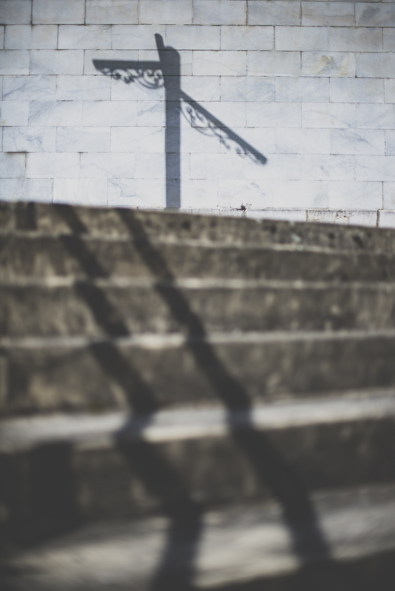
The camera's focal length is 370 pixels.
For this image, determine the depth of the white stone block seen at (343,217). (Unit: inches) 161.4
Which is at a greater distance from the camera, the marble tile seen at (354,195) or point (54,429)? marble tile seen at (354,195)
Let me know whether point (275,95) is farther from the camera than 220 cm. Yes.
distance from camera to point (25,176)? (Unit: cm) 411.8
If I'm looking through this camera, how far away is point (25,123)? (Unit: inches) 161.1
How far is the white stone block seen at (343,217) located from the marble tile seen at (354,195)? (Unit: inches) 11.0
